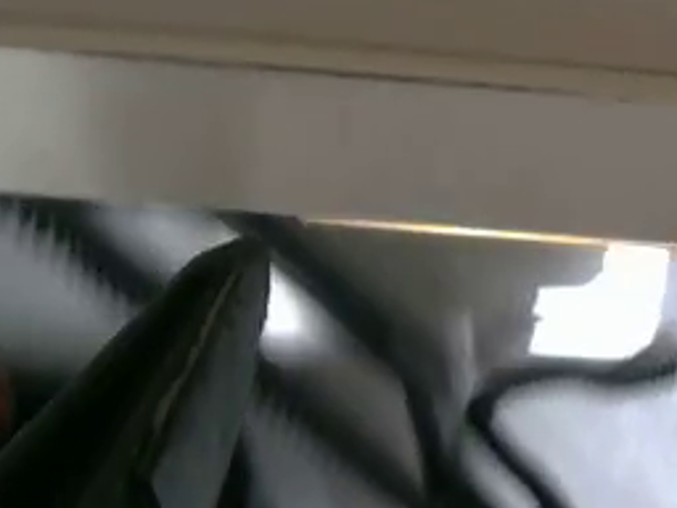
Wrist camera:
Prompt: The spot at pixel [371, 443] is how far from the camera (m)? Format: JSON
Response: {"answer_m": 0.464}

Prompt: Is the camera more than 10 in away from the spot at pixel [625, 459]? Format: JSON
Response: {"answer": true}

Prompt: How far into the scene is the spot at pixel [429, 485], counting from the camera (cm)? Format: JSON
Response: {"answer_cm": 47.2}

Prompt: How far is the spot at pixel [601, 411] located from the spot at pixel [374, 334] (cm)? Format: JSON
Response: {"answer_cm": 30.3}

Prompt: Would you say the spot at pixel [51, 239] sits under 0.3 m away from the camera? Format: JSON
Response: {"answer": false}

